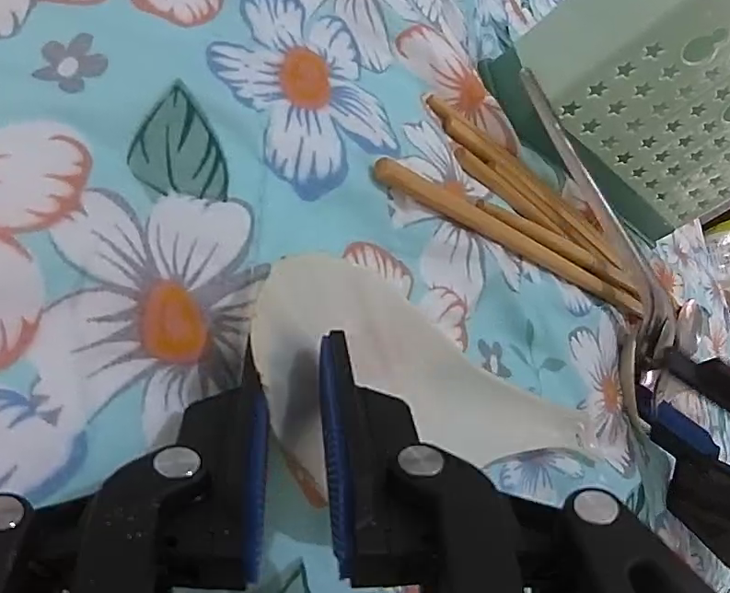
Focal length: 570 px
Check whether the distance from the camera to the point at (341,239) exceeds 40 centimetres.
no
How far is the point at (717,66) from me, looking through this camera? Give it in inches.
Close to 8.5 inches.
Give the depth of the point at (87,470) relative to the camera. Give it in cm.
I'd say 9.2 centimetres.
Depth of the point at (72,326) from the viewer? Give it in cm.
About 9.9 centimetres.
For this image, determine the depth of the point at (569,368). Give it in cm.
It's 21.5 centimetres away.
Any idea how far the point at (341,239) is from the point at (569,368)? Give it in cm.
Somewhere around 11.7 centimetres.
